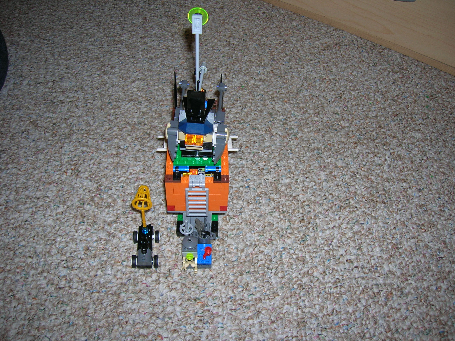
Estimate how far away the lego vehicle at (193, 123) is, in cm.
46.2
